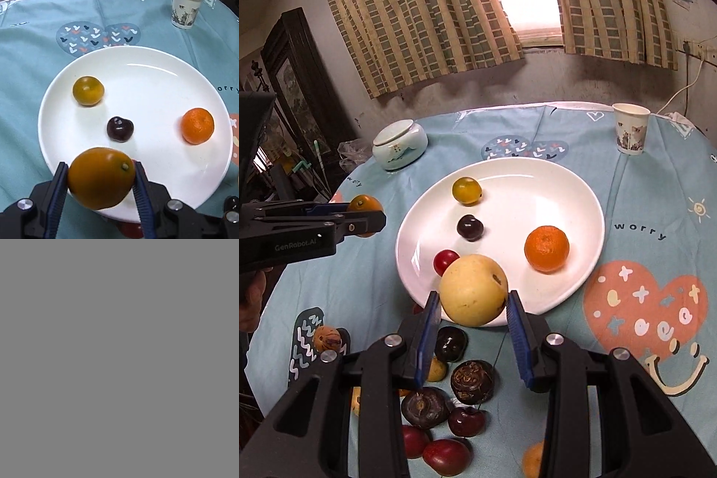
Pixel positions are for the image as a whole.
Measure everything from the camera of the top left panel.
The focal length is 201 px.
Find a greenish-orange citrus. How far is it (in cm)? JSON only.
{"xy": [100, 177], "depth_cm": 10.0}
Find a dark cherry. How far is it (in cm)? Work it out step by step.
Pixel: (120, 129)
Edges: (107, 125), (132, 134)
Span in the image = sqrt((132 - 107)^2 + (134 - 125)^2) = 27 px
True span: about 3.3 cm
Distance = focal length * true span / span in the image = 201 * 3.3 / 27 = 24.6 cm
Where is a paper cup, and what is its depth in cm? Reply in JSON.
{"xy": [185, 8], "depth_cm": 35.2}
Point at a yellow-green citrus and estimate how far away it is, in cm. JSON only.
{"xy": [88, 91], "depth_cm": 25.1}
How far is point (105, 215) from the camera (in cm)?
17.9
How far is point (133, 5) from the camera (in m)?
0.43
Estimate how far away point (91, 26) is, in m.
0.38
